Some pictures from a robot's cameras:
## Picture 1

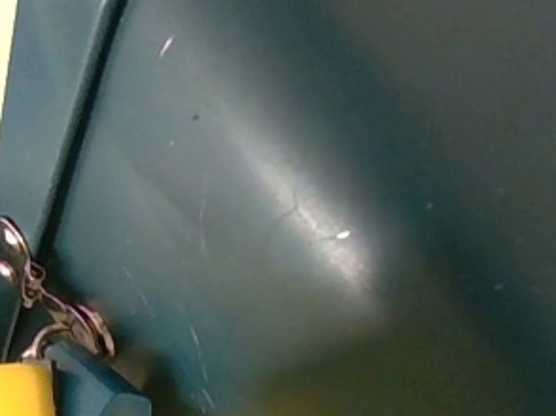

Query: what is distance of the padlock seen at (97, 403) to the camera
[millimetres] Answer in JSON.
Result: {"value_mm": 107}
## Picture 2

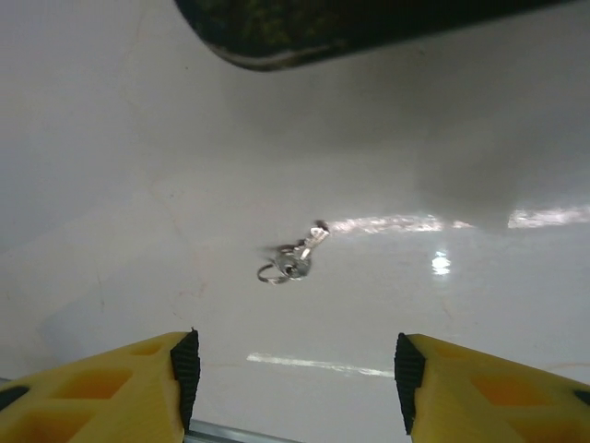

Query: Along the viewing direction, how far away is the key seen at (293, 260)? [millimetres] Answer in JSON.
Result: {"value_mm": 155}
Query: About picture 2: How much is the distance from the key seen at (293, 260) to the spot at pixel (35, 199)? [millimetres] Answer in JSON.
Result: {"value_mm": 162}
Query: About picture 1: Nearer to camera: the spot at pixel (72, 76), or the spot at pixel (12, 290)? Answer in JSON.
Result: {"value": "spot at pixel (72, 76)"}
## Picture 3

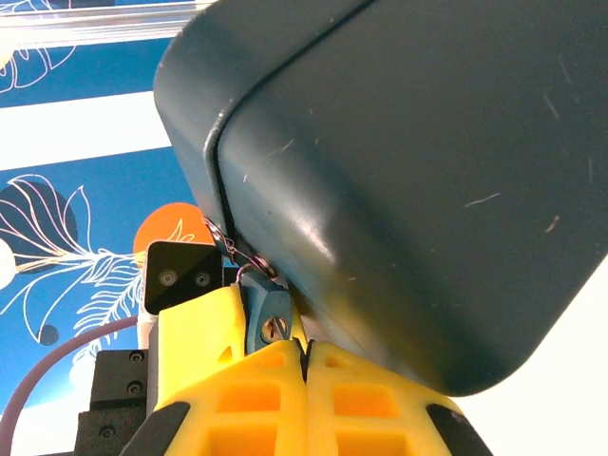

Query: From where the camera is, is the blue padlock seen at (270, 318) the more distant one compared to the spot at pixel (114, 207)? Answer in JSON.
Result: {"value": false}
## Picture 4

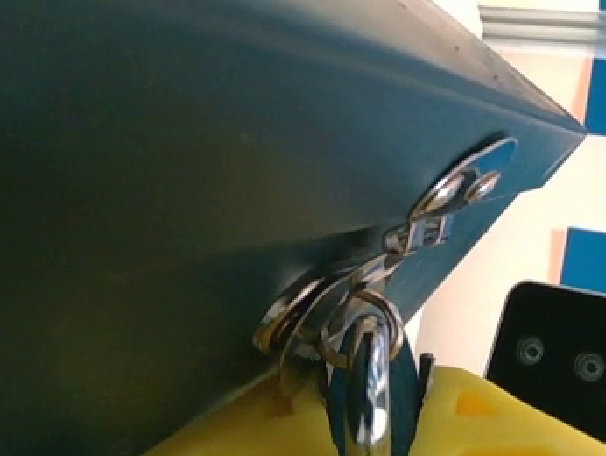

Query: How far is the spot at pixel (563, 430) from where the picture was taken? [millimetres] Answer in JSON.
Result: {"value_mm": 73}
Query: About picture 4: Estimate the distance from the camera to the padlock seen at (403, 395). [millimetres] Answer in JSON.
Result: {"value_mm": 83}
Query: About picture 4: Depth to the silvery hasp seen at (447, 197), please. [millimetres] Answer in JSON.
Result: {"value_mm": 97}
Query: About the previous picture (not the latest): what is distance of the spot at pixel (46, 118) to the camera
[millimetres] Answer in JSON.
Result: {"value_mm": 656}
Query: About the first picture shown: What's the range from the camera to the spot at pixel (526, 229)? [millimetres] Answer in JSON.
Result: {"value_mm": 72}
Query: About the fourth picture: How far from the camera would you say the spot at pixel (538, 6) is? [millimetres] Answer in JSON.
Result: {"value_mm": 749}
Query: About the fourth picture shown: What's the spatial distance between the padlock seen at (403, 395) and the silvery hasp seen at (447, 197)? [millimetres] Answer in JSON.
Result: {"value_mm": 29}
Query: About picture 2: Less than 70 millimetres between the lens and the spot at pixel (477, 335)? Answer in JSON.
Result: {"value": false}
